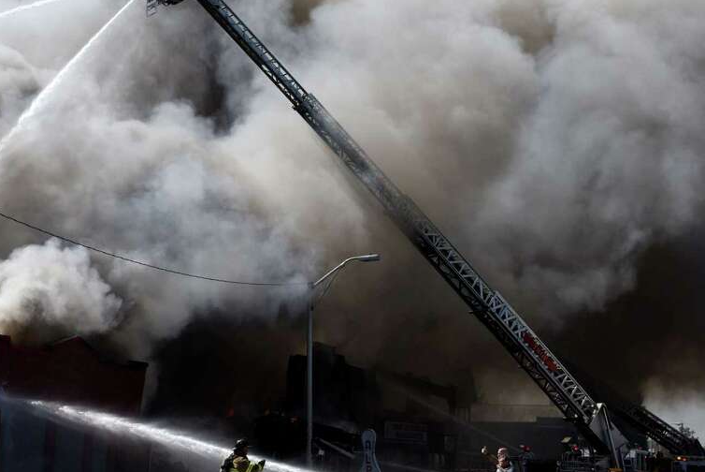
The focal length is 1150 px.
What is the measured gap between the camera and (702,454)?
148 ft

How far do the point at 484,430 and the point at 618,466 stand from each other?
79.8 ft

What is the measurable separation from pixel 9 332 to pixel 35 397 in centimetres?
184

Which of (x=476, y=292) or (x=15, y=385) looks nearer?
(x=15, y=385)

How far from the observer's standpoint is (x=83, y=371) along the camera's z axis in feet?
103

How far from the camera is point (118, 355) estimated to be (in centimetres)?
3448

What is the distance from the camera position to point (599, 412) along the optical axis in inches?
1360

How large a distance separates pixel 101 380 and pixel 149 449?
295 centimetres

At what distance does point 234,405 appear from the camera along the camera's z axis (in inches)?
1565

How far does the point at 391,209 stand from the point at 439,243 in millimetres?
1848

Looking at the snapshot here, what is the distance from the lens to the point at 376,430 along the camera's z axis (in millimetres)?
41622

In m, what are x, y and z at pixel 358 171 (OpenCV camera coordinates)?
(0.19, -2.02, 36.22)

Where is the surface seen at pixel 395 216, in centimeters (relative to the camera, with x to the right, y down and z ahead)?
(134, -61, 3625)

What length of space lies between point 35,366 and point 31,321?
4.12ft

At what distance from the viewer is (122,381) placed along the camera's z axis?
3322cm

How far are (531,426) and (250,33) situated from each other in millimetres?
32101

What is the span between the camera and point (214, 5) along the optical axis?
116ft

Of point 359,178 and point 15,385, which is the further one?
point 359,178

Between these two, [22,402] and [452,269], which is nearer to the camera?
[22,402]

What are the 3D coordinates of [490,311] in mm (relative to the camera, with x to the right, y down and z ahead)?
(4242, 2312, 35625)

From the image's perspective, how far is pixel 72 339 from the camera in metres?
31.1
